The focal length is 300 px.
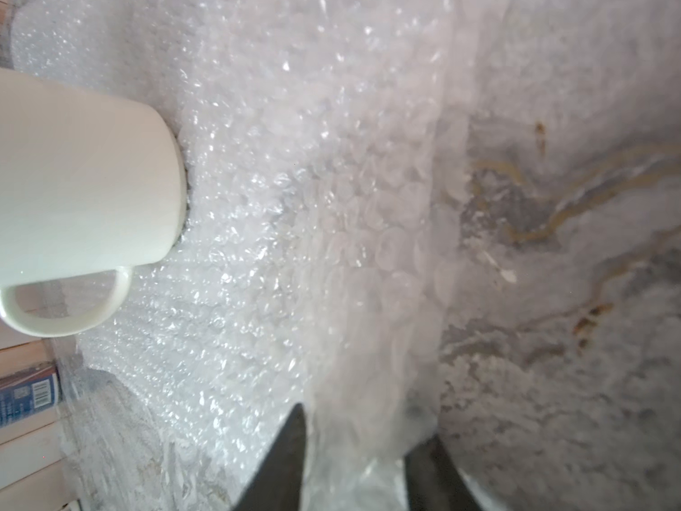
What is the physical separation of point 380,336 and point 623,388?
0.060 metres

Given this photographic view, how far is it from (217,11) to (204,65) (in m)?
0.021

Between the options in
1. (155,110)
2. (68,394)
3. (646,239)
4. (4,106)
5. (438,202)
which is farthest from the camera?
(68,394)

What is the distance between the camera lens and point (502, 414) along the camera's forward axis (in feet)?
0.264

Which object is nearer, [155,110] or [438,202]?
[438,202]

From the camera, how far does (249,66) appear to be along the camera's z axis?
12.2cm

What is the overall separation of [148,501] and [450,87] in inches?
14.59

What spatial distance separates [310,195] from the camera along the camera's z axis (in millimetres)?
111

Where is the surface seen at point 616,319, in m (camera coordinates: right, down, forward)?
(0.060, 0.013, 0.063)

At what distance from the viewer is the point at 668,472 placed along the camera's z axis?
6.1 cm

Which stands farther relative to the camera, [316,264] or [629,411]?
[316,264]

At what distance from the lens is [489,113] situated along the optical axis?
0.072 metres

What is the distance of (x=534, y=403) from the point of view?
0.247 feet

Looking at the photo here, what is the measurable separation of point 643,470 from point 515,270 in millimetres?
47

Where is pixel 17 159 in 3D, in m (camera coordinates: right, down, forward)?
(-0.115, -0.032, 0.115)

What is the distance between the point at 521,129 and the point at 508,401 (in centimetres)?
6.5

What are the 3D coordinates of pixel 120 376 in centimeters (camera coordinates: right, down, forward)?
(-18.7, 9.7, 27.6)

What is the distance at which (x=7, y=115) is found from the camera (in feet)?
0.373

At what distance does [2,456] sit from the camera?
19.31 inches

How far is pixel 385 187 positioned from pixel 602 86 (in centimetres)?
5.4

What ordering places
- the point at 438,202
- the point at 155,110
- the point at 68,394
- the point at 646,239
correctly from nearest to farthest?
the point at 646,239 < the point at 438,202 < the point at 155,110 < the point at 68,394

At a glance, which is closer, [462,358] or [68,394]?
[462,358]

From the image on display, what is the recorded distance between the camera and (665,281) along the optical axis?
0.057 metres
